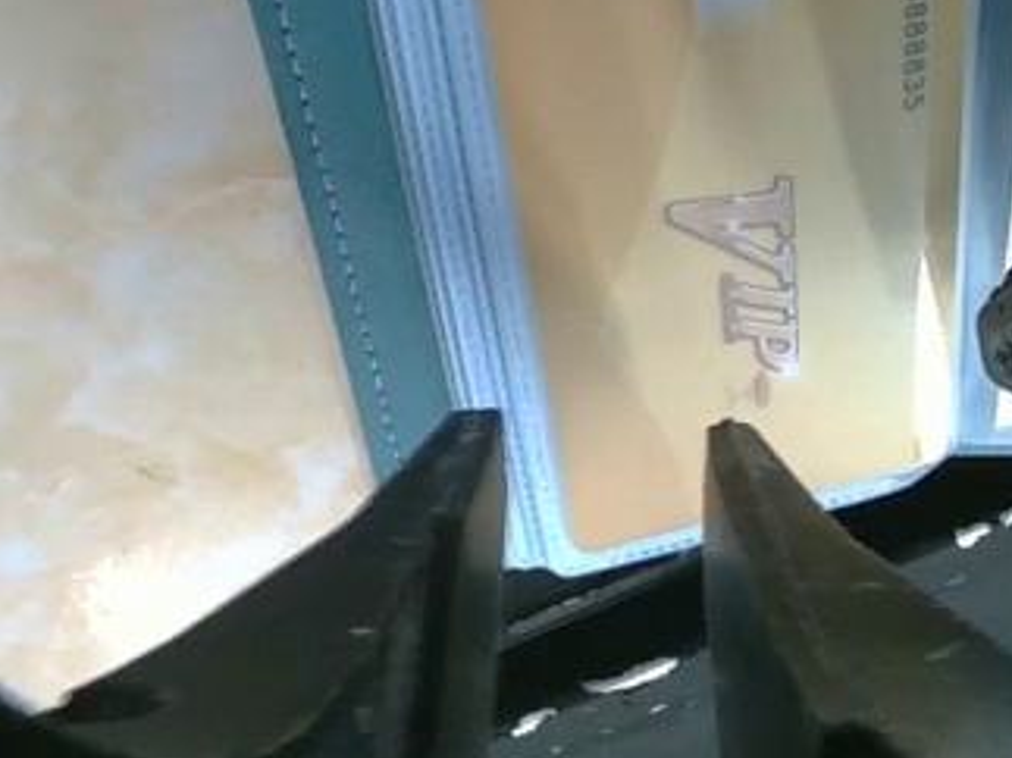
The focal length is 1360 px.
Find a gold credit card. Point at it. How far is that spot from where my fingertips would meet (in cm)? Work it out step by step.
Where the fingertips would meet: pixel (595, 458), depth ≈ 14.9 cm
Gold credit card: pixel (725, 29), depth ≈ 14.9 cm
Ahead = object depth − fingertip depth = 14.9 − 14.9 = 0.0 cm
Right of the fingertips ≈ 1.4 cm
Down from the fingertips ≈ -4.7 cm
Total distance = √(ahead² + right² + down²) = √(0.0² + 1.4² + (-4.7)²) = 4.9 cm
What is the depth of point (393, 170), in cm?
15.7
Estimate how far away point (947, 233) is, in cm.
17.0
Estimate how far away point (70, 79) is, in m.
0.146
